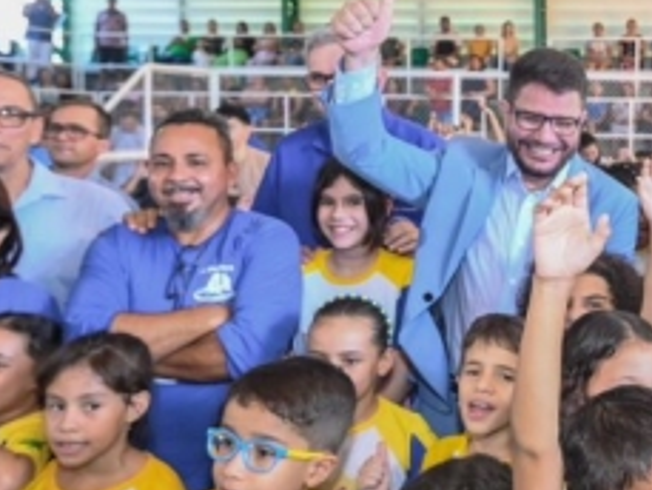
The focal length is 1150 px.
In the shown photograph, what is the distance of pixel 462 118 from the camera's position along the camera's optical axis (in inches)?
516

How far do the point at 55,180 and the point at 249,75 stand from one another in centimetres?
922

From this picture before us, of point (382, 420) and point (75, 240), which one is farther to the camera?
point (75, 240)

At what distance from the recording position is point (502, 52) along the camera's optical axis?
1789 centimetres

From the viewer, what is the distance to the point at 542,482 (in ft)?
7.45

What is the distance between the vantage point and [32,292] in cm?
367

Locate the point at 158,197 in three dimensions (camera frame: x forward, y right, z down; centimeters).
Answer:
(371, -50, -14)

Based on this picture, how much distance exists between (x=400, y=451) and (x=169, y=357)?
727mm

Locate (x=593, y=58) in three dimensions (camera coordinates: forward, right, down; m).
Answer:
(17.05, 4.00, -2.82)

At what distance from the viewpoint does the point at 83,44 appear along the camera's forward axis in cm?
2493

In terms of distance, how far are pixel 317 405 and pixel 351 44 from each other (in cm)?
141

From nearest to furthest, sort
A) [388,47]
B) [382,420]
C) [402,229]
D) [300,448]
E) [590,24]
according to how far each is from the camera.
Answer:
[300,448] → [382,420] → [402,229] → [388,47] → [590,24]

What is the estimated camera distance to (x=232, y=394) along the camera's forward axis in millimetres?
2998

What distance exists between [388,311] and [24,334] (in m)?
1.16

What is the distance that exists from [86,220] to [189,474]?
46.9 inches

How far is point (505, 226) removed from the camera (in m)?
3.75

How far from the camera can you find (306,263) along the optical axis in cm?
416

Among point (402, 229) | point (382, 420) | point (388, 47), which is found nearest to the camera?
point (382, 420)

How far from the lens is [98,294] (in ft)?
11.9

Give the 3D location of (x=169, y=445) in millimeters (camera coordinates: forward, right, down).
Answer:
(3565, -459, 602)

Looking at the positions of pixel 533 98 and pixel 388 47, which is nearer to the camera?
pixel 533 98

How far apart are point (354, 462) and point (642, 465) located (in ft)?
4.39
